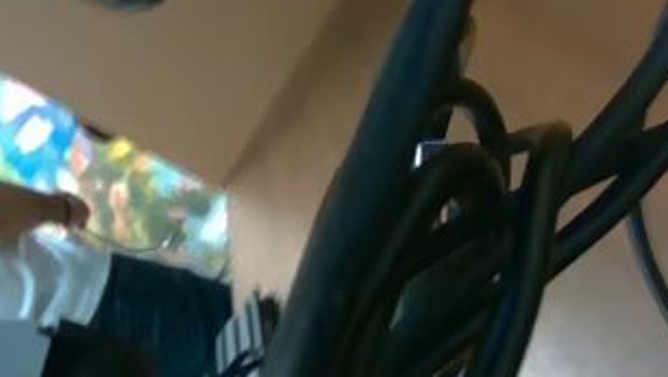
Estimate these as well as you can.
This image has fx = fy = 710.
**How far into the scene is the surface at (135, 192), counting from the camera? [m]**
approx. 2.673m

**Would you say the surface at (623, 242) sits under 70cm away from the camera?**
yes

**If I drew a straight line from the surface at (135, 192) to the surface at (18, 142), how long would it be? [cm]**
approx. 47.1cm

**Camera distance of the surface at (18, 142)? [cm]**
approx. 251.1cm

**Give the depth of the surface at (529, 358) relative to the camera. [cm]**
approx. 31.6cm

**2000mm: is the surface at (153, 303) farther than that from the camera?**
no

